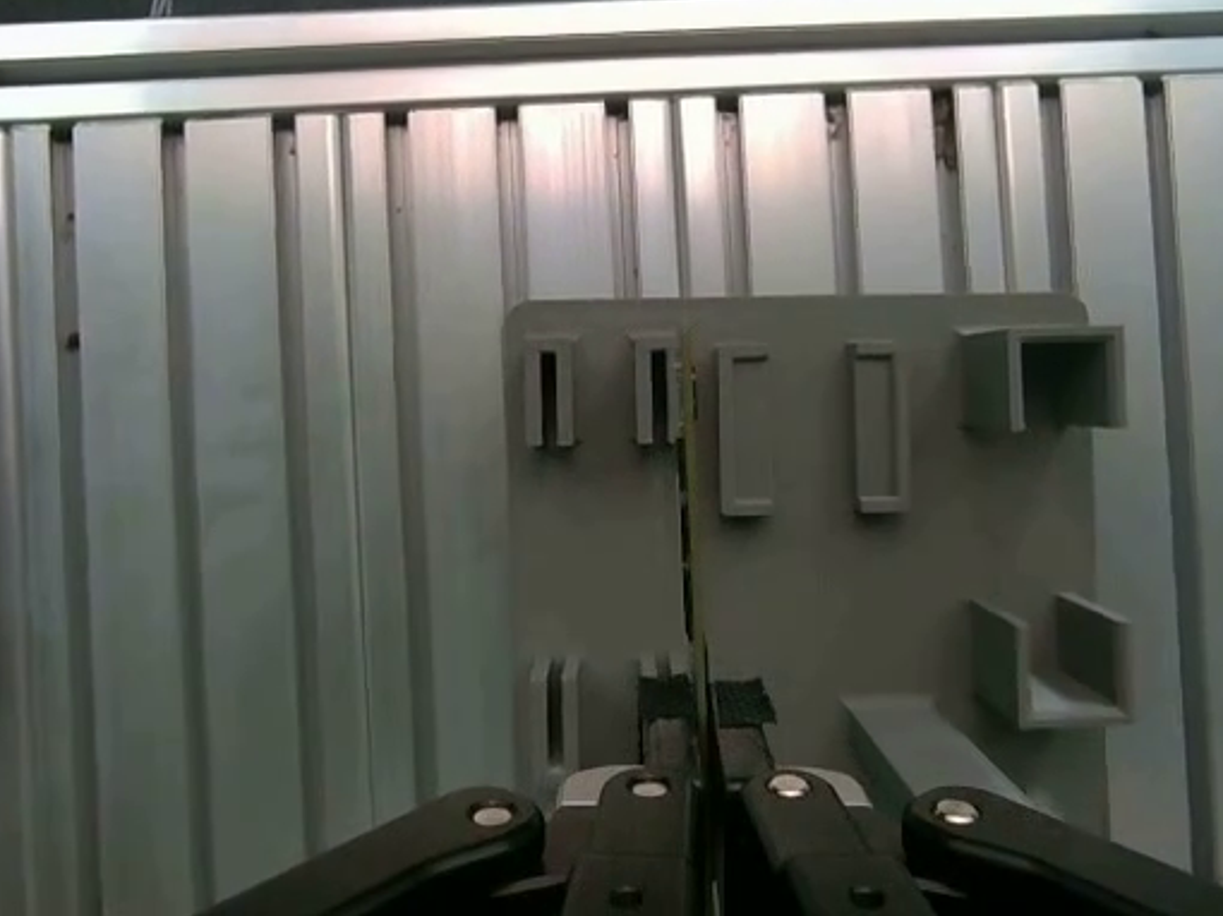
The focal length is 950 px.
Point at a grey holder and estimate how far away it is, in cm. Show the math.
Location: (1082, 691)
Edge pixels: (972, 667), (1127, 658)
Size in pixels = sqrt((1127 - 972)^2 + (667 - 658)^2) = 155 px
Physical size ≈ 4.9 cm
Distance from the camera = focal length * physical size / size in pixels = 950 * 4.9 / 155 = 30.0 cm
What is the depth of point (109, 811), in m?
0.328
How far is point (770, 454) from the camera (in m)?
0.325
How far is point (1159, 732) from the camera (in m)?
0.340
